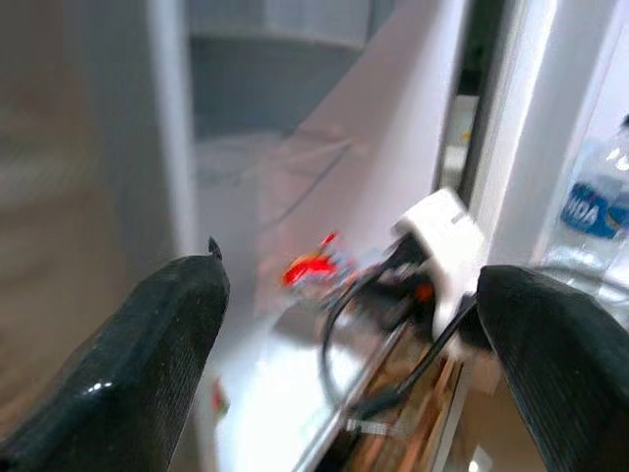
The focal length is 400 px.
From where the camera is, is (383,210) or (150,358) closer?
(150,358)

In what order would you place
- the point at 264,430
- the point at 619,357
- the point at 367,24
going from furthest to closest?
the point at 367,24 → the point at 264,430 → the point at 619,357

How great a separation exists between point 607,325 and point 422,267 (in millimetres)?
206

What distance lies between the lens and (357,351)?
36.4 cm

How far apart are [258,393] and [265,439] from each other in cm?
4.0

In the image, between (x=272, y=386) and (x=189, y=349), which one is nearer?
(x=189, y=349)

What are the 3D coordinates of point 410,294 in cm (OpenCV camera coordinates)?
(6.7, 4.0, 27.9)

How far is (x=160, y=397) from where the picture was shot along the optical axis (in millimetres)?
65

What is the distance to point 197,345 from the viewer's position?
0.08m

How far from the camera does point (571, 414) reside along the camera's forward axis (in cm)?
6.6

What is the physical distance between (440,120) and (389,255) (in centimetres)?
20.8

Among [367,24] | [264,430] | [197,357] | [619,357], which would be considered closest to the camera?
[619,357]

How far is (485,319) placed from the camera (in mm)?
100

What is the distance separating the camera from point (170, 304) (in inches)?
2.76

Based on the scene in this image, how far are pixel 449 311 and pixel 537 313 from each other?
0.20 metres

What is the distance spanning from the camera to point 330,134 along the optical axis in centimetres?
48.2

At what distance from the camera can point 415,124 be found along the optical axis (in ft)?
1.42

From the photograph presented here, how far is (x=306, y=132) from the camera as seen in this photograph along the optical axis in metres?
0.49

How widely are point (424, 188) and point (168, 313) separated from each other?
1.361 feet

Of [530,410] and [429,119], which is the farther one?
[429,119]

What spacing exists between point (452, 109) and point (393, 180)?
0.10m

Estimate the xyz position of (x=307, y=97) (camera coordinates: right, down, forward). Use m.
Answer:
(-0.009, -0.168, 0.477)

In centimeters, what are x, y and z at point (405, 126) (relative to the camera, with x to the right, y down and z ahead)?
(10.1, -12.3, 43.9)
